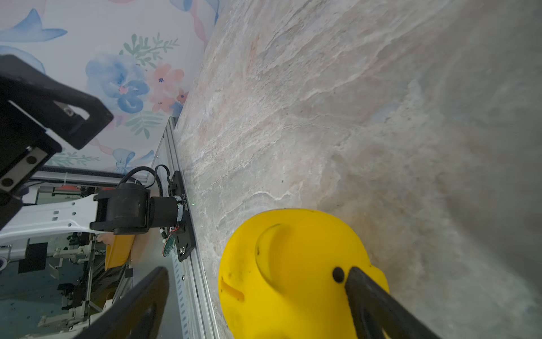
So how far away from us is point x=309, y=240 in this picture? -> 103 mm.
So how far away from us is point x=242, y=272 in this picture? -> 111 mm.
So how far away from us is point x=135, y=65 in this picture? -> 475 mm.
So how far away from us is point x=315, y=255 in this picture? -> 100 mm.
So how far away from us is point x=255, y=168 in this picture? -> 270 mm.
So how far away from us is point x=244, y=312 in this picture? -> 106 mm.
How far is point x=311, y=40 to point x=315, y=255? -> 223 mm.
